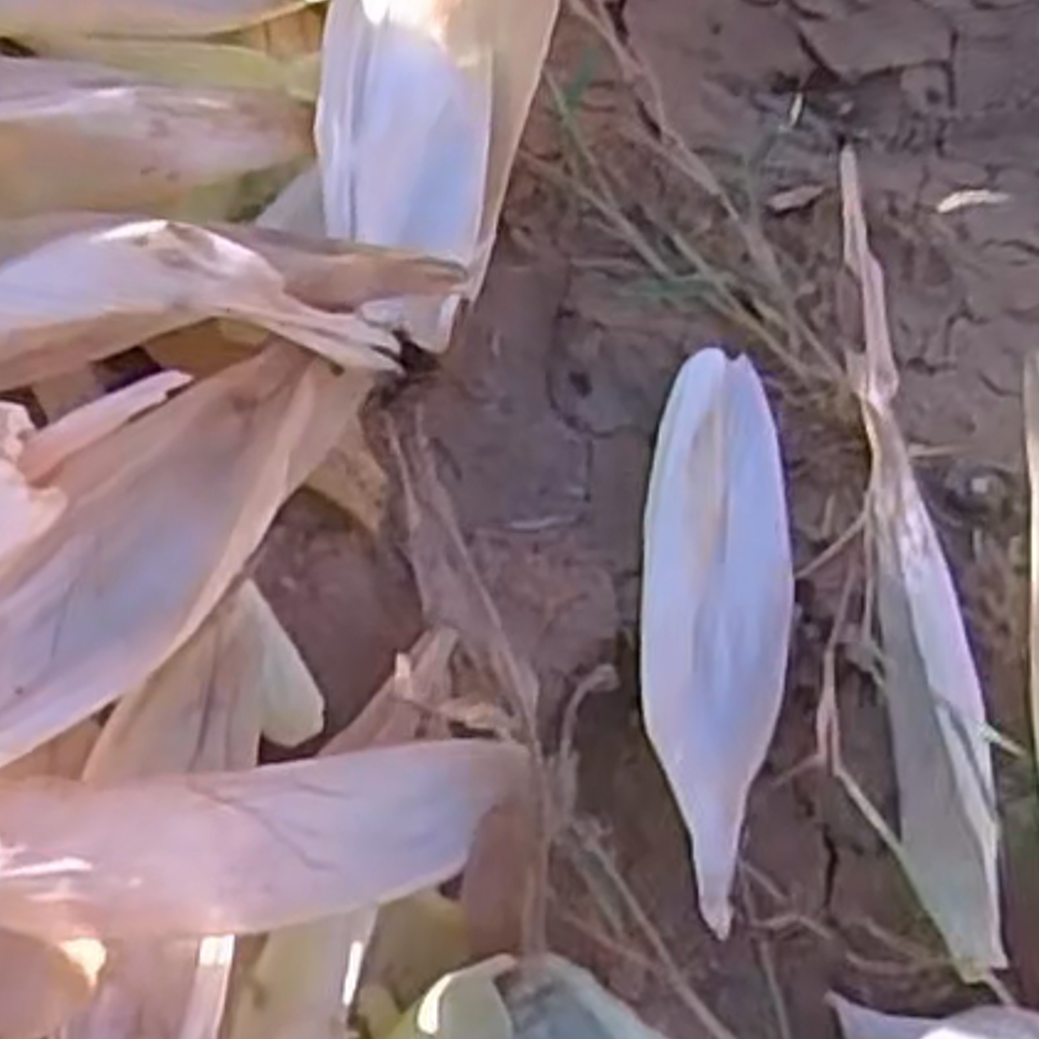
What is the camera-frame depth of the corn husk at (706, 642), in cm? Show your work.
Opposite edges: (717, 347), (713, 934)
True size across the view ≈ 21.1 cm
Apparent size = √((717 - 713)² + (934 - 347)²) = 587 px
Focal length ≈ 1580 px
Depth = focal length · true size / apparent size = 1580 · 21.1 / 587 = 56.8 cm
